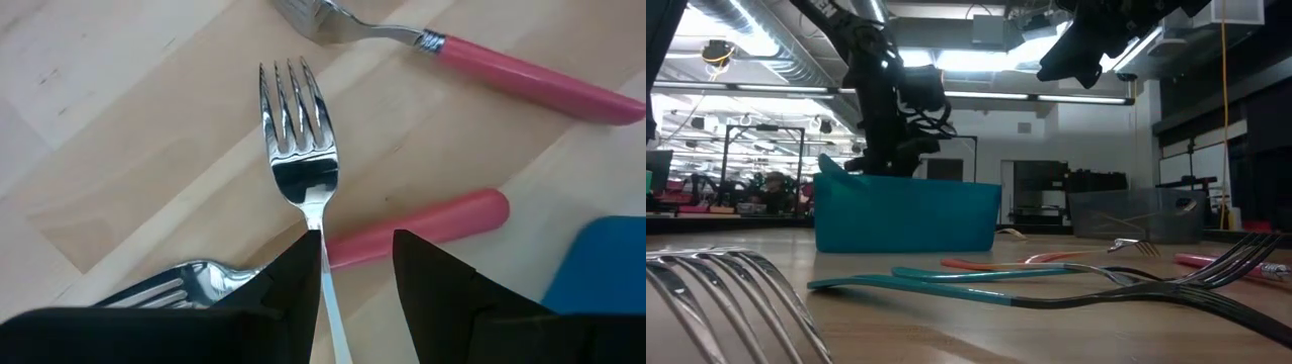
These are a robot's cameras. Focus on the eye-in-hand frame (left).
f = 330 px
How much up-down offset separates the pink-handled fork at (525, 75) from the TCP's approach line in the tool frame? Should be 5.2 centimetres up.
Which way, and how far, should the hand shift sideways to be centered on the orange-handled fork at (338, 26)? Maybe 0.5 centimetres to the left.
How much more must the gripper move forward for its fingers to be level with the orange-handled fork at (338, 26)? About 6.3 centimetres.
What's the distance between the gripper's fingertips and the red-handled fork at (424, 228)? Approximately 4.9 centimetres.
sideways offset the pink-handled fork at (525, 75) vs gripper Around 7.5 centimetres to the right.
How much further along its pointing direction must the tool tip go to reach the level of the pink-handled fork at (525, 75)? About 4.9 centimetres, forward only.
